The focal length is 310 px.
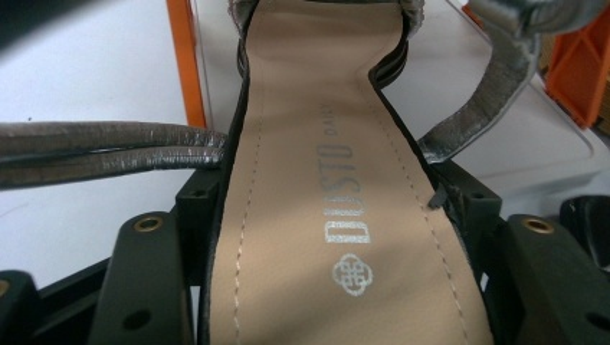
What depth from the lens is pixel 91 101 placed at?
175 mm

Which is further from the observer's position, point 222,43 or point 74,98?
point 222,43

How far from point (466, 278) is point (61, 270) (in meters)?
0.145

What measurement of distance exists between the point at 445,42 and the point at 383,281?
0.243 meters

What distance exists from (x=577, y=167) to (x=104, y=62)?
0.292 meters

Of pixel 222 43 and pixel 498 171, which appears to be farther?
pixel 222 43

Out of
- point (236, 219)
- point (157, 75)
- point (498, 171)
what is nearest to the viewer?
point (236, 219)

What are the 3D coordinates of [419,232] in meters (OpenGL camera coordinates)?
(0.026, -0.013, -0.070)

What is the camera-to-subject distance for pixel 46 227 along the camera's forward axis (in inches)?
5.23

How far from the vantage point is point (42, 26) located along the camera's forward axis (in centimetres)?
20.5

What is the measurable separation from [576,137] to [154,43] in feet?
0.922

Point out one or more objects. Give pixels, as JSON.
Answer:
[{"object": "sandal", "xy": [324, 92]}]

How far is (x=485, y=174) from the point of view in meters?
0.169

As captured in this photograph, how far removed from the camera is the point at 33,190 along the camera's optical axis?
0.464 ft

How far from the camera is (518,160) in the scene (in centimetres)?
17.8

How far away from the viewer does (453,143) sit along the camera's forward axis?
0.092 metres

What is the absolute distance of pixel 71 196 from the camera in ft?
0.467

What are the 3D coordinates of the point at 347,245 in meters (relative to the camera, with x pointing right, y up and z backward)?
(0.009, -0.015, -0.067)
